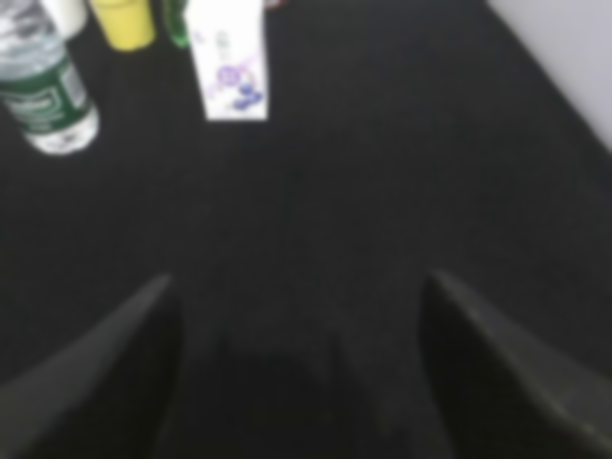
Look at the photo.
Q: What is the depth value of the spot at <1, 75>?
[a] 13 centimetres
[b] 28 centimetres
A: [b]
